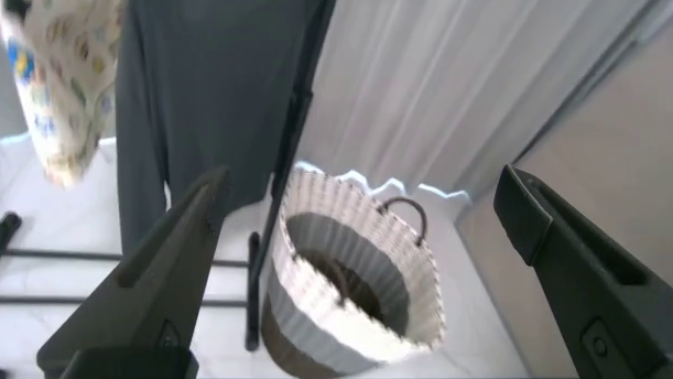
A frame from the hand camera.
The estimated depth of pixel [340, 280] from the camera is 1.05 m.
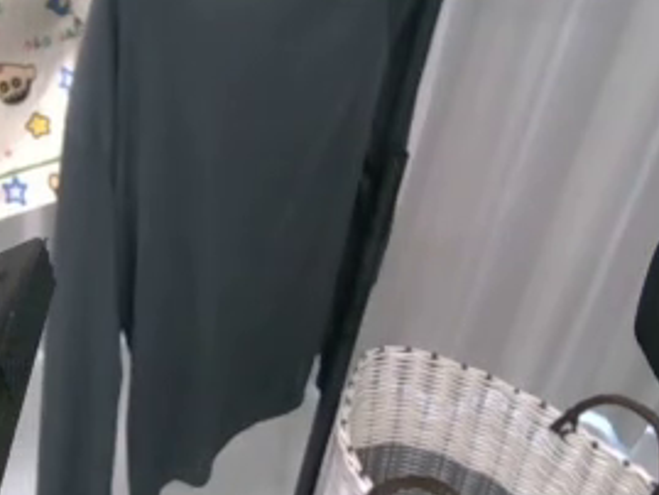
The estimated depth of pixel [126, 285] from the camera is 0.72 m.
